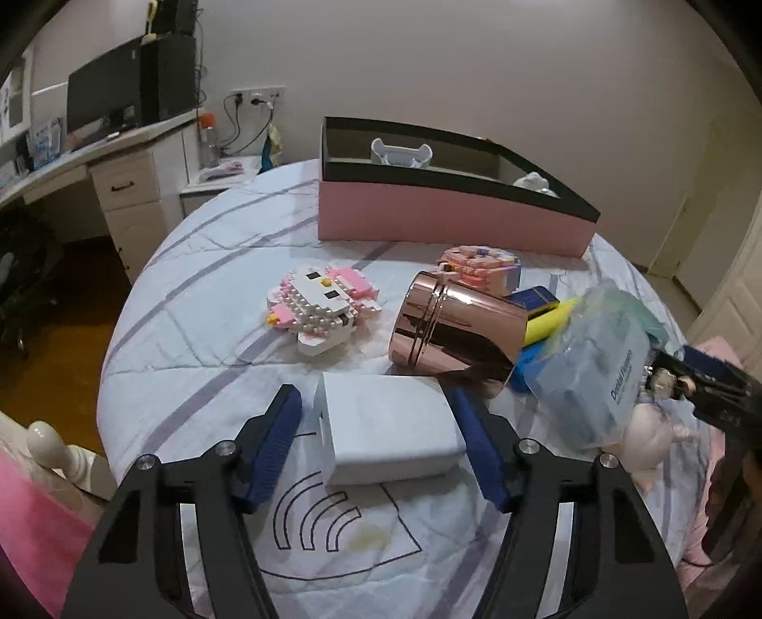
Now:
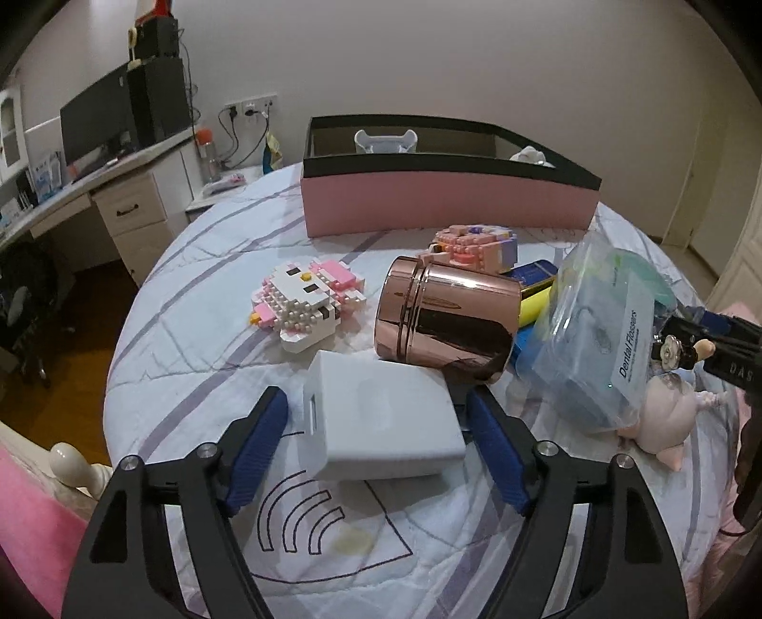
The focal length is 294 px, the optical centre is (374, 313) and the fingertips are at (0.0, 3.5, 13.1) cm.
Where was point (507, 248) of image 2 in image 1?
[512, 274]
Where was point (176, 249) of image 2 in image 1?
[181, 235]
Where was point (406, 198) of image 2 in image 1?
[417, 212]
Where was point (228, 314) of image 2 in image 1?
[238, 309]
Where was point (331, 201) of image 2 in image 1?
[346, 207]
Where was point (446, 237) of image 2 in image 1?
[455, 257]
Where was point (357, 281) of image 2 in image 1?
[373, 291]
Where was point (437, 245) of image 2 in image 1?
[447, 265]
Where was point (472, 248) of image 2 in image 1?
[481, 272]
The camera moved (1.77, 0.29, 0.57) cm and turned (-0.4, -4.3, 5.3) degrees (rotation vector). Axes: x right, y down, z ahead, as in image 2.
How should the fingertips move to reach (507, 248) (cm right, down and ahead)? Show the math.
In image 1: (512, 274)
Lens distortion: small
With the camera's turn undone = (512, 274) rotated by (0.4, 4.3, -5.3) degrees = (536, 256)
Shift in x = 536 - 507 = 29 px
Pixels from centre = 536 - 374 = 162 px
Depth = (focal length * move right - pixels from centre * move ahead) / shift = (294 * 1.77 - 162 * 0.57) / 29 = (520.38 - 92.34) / 29 = 428.04 / 29 = 14.8 cm
Right of the camera ≈ 7.4 cm
Down from the camera ≈ -3.6 cm
Offset = (right, down, depth) - fingertips = (7.4, -3.6, 14.8) - (0.0, 3.5, 13.1) = (7.4, -7.1, 1.7) cm
Between the fingers? no
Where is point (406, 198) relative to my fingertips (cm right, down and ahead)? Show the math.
In image 1: (417, 212)
Lens distortion: small
With the camera's turn undone = (417, 212) rotated by (0.4, 4.3, -5.3) degrees = (430, 204)
Shift in x = 430 - 406 = 24 px
Pixels from centre = 430 - 374 = 56 px
Depth = (focal length * move right - pixels from centre * move ahead) / shift = (294 * 1.77 - 56 * 0.57) / 24 = (520.38 - 31.92) / 24 = 488.46 / 24 = 20.4 cm
Right of the camera ≈ 2.3 cm
Down from the camera ≈ -8.5 cm
Offset = (right, down, depth) - fingertips = (2.3, -8.5, 20.4) - (0.0, 3.5, 13.1) = (2.3, -12.0, 7.3) cm
Between the fingers? no
